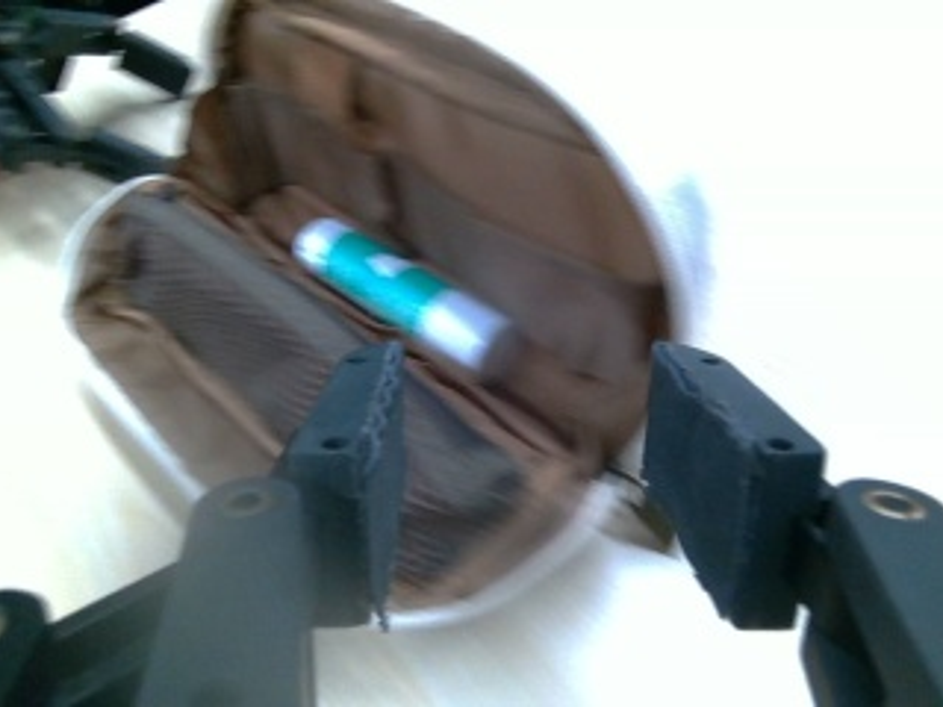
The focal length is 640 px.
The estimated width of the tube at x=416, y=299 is 22 millimeters.
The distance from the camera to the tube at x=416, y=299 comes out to 217 millimeters.
